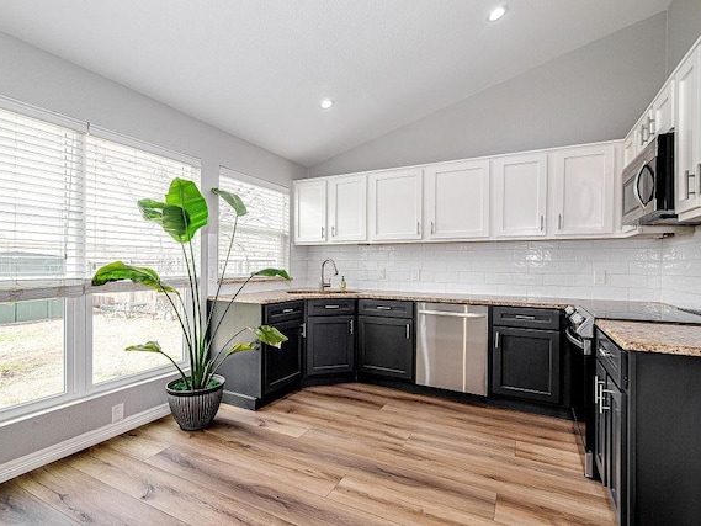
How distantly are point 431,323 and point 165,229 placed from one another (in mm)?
2349

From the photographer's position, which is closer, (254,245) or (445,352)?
(445,352)

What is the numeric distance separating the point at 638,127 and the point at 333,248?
3105 millimetres

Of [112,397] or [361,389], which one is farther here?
[361,389]

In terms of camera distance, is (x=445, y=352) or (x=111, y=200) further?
(x=445, y=352)

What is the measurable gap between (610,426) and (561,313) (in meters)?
1.42

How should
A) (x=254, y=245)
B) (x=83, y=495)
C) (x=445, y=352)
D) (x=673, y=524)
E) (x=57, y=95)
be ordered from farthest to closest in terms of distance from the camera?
(x=254, y=245) → (x=445, y=352) → (x=57, y=95) → (x=83, y=495) → (x=673, y=524)

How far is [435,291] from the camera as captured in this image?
419cm

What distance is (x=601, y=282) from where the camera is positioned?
11.6ft

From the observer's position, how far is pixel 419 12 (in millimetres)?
2672

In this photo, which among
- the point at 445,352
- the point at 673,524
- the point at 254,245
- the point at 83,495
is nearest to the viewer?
the point at 673,524

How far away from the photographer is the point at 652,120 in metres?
2.46

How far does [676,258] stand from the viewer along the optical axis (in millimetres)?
3006

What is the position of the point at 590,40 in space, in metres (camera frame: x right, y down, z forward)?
(2.15, -2.00, 3.56)

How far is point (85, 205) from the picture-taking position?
2544mm

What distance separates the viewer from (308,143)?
4.31 meters

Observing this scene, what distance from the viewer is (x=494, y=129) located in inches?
156

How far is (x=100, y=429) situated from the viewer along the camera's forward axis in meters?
2.59

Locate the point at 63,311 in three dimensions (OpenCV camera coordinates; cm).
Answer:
(-186, 31, 245)

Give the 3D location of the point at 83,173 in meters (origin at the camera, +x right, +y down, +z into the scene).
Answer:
(-1.79, -0.60, 2.53)

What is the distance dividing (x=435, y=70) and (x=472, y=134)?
872 millimetres

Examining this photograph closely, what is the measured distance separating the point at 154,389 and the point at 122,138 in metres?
1.92

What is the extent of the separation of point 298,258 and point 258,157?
52.3 inches
